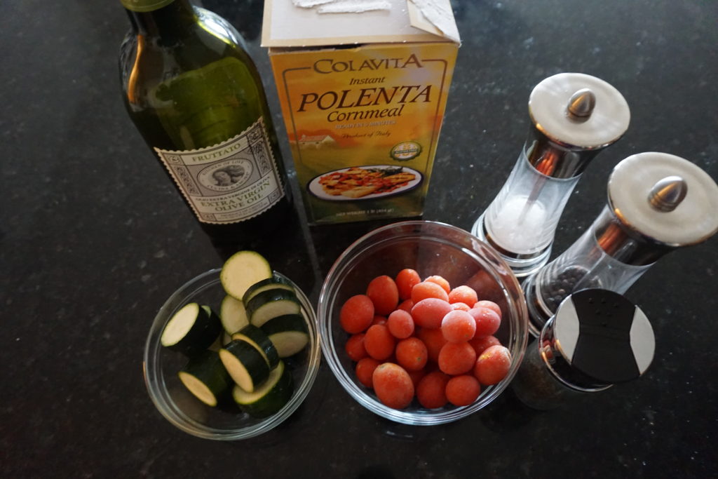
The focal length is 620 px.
will need to grip the clear glass bowl @ (426, 261), how wide is it Answer: 156 millimetres
Does the glass bowl of cherry tomato @ (421, 322) measure wider than 300 millimetres across? Reply YES or NO. Answer: NO
Tell me if the metal grinder lid @ (604, 336) is wider than 100 millimetres. Reply YES or NO. Answer: NO
Along the viewing direction, how far away is the glass bowl of cherry tomato @ (421, 322)? Answer: 422 millimetres
